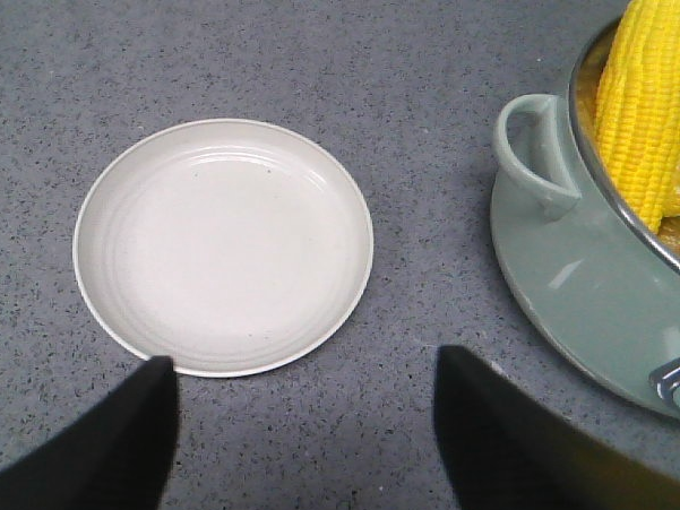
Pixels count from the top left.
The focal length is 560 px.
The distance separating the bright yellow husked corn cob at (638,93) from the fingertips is 28 cm.
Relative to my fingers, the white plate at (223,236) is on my left.
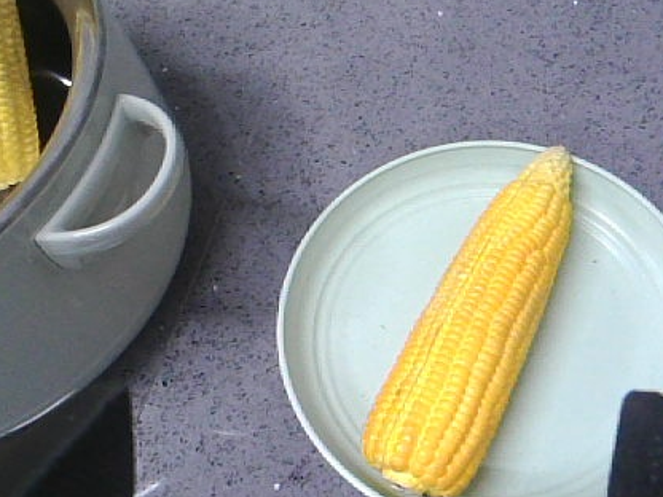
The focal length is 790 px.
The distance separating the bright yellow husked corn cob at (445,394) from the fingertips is 21 cm.
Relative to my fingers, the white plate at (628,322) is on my right.
